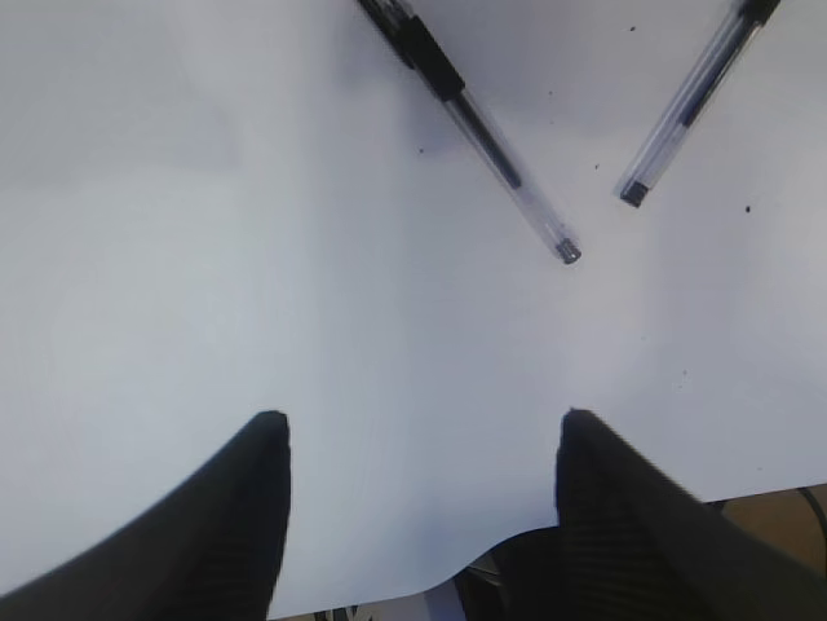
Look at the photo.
What forward distance along the gripper's axis separates the fingertips from the pen located at (742, 25)? Roughly is fine. 0.17 metres
The pen located at (742, 25) - right of the hand or not? yes
